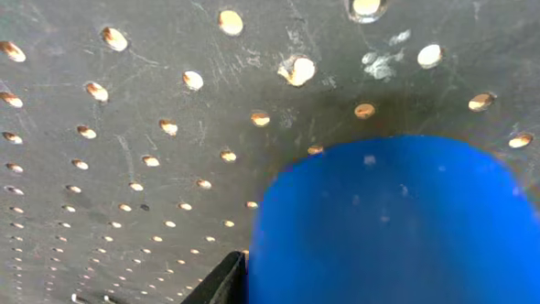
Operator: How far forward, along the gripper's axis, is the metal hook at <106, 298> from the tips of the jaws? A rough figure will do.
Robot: 7 centimeters
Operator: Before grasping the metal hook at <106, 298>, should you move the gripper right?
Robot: No
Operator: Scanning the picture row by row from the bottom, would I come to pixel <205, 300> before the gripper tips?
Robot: Yes
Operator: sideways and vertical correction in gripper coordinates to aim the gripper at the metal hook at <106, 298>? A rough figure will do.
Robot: Left: 14 centimeters; down: 12 centimeters
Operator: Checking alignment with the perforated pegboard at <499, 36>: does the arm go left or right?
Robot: Right
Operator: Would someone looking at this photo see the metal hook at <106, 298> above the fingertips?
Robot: No
